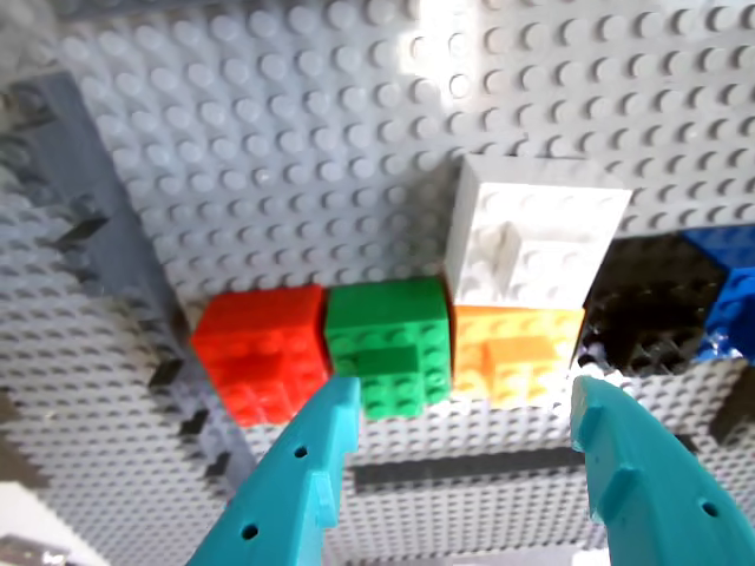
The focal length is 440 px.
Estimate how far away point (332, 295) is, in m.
0.120
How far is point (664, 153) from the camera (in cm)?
10.5
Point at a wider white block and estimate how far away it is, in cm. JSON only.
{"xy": [536, 221], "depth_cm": 9.0}
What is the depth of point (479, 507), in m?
0.213
